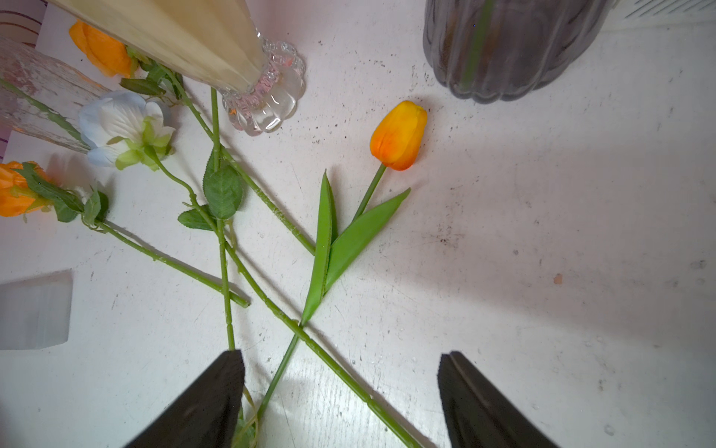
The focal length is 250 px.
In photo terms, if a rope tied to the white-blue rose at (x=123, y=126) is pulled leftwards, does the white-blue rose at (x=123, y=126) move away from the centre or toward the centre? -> Away from the centre.
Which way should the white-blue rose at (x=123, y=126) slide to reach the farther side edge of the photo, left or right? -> Right.
